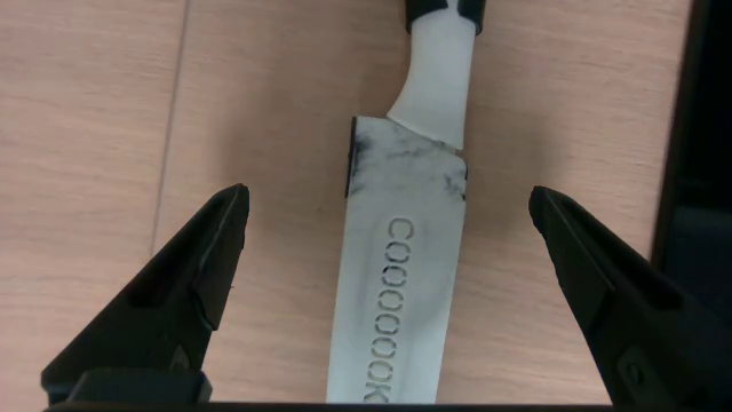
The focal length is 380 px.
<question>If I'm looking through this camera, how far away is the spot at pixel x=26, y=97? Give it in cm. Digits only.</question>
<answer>14.8</answer>
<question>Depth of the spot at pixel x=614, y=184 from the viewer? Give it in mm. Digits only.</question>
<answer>144</answer>
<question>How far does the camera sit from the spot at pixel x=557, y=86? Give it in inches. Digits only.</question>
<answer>5.7</answer>
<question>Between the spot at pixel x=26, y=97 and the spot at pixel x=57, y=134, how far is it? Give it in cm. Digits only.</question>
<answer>2.0</answer>
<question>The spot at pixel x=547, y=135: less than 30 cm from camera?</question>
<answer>yes</answer>
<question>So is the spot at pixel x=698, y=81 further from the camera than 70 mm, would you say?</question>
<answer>yes</answer>
